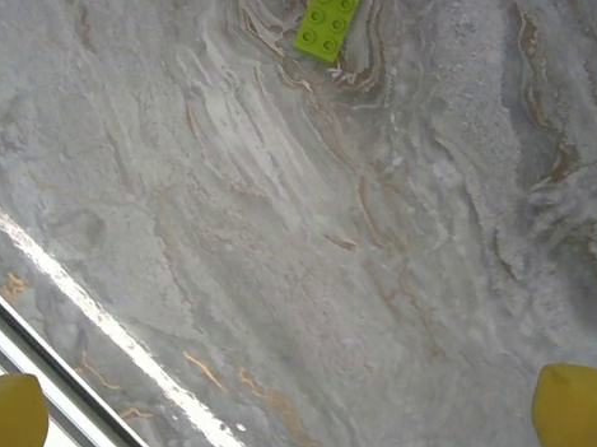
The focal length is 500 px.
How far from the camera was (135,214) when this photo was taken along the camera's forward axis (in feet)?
1.137

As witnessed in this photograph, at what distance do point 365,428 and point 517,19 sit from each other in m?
0.318

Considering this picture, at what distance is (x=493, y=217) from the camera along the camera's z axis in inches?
14.33

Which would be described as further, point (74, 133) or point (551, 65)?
point (551, 65)

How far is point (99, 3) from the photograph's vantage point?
344mm

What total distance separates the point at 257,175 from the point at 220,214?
0.125 feet

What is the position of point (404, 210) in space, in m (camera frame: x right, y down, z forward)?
(0.076, -0.009, 0.360)

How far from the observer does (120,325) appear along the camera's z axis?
1.137 feet

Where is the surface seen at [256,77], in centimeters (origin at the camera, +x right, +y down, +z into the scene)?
(-3.0, -10.5, 35.2)

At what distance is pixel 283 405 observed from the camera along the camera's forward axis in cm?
35.5

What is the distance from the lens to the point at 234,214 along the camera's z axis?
13.83 inches

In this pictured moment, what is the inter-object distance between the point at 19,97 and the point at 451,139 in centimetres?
31.0

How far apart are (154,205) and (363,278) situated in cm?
15.7

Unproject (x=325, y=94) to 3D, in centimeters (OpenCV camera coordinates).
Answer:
(1.9, -9.3, 35.5)

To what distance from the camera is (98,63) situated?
344 millimetres

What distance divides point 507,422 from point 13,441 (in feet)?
1.183

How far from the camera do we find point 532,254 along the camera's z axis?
0.366m

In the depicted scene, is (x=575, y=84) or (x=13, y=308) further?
(x=575, y=84)

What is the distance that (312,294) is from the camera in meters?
0.355

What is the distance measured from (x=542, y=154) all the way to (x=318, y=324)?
20.5 cm
